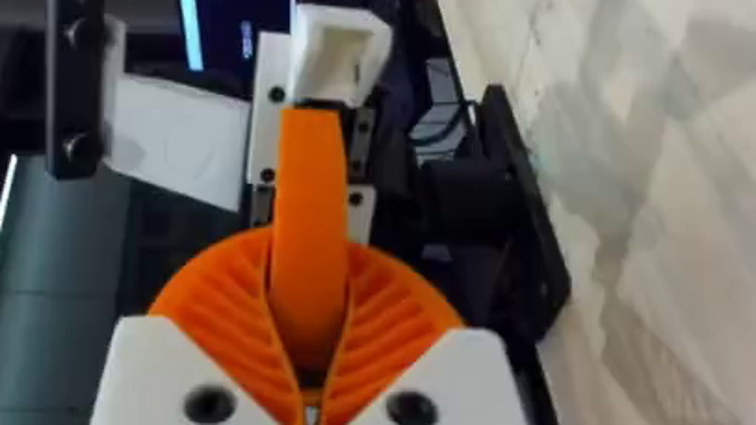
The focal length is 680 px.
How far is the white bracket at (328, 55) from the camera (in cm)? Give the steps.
Actual span ~ 4.0 cm
Edges: (290, 52), (387, 61)
Apparent span = sqrt((387 - 290)**2 + (61 - 52)**2) = 97 px
Distance = focal length * actual span / apparent span = 680 * 4.0 / 97 = 28.0 cm
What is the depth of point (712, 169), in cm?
28.1
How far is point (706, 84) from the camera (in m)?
0.286
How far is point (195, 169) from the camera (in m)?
0.366
